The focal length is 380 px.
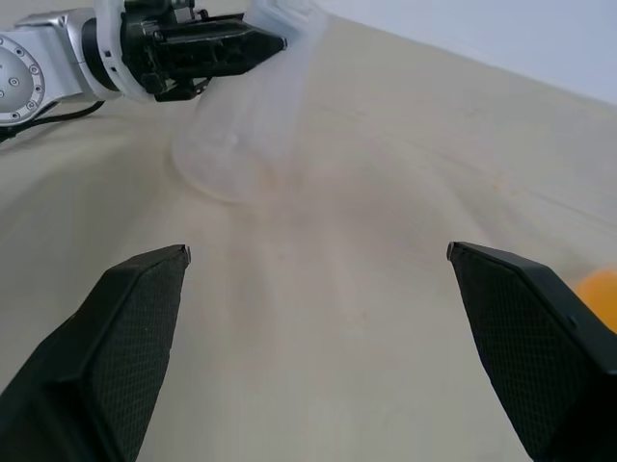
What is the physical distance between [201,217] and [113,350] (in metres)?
0.231

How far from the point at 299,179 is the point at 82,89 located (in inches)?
6.76

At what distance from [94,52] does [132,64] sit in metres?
0.027

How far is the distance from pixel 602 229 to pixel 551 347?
1.152ft

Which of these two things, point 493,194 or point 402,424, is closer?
point 402,424

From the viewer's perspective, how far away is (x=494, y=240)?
0.307 metres

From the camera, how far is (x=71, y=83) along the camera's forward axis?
0.772ft

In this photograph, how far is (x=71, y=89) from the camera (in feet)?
0.780

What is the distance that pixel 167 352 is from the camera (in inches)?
3.40

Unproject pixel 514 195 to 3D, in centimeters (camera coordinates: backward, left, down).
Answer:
(-35.9, -20.1, -3.3)

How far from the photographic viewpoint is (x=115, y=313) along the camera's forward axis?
64mm

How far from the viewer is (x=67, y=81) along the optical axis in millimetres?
234

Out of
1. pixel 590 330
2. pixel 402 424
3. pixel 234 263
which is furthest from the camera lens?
pixel 234 263

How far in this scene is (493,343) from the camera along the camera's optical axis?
0.263ft

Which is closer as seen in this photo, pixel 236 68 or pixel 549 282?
pixel 549 282

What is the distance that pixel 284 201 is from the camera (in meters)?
0.308

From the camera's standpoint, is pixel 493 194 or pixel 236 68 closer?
pixel 236 68

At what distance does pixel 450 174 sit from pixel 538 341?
332 millimetres

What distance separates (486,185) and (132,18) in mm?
323

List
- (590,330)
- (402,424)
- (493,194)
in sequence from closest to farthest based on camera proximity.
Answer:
(590,330) → (402,424) → (493,194)

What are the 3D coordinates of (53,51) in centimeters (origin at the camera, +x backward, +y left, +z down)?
(-22.3, 14.8, -10.7)

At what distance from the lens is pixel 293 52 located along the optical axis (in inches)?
8.38

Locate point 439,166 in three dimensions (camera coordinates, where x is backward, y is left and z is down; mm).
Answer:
(-383, -137, -66)
